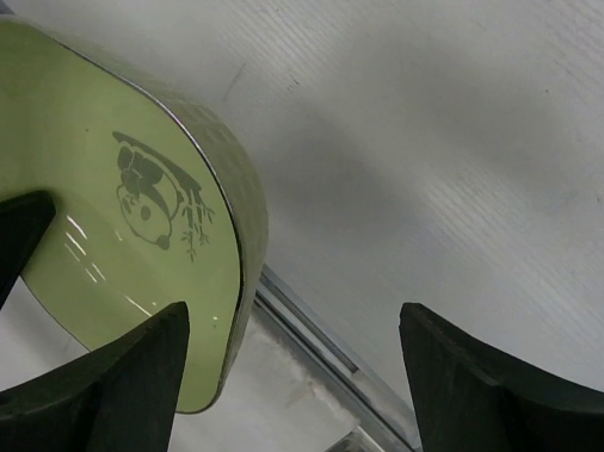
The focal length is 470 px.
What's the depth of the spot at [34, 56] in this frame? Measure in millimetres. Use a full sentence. From the lens, the spot at [34, 56] is about 176 millimetres away.
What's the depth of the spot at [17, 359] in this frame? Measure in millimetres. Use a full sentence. The spot at [17, 359] has a depth from the camera of 555 millimetres.
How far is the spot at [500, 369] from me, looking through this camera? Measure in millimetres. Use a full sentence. The range from the camera to the spot at [500, 369] is 89 millimetres.
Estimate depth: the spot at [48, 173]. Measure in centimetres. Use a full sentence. Seen from the camera, the spot at [48, 173] lies at a depth of 21.4 centimetres.
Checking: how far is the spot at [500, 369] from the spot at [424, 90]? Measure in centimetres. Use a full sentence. Taking depth into account, the spot at [500, 369] and the spot at [424, 90] are 19.6 centimetres apart.
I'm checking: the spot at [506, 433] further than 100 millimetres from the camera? no
